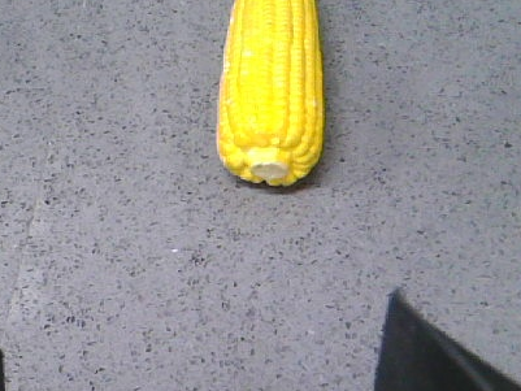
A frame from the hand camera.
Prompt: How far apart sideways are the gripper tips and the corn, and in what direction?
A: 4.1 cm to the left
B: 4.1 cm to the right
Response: B

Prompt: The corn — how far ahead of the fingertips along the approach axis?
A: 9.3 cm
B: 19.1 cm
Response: B

